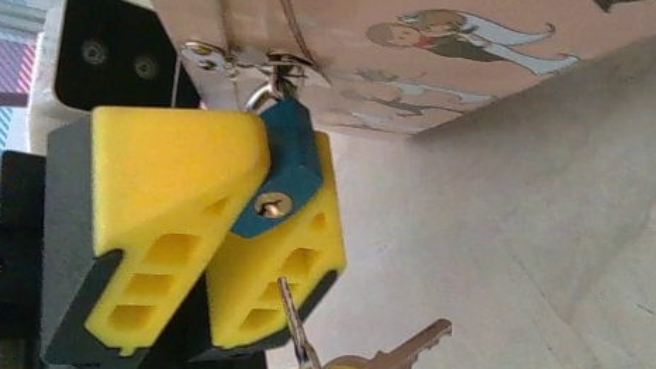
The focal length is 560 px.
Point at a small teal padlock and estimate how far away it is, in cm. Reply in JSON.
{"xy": [293, 182], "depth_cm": 11.5}
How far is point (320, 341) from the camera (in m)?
0.318
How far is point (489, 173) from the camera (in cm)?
20.5
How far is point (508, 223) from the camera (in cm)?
19.2
